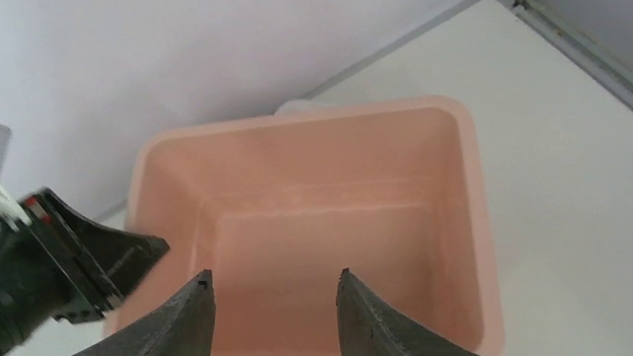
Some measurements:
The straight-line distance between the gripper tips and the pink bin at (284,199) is 33.1 centimetres.
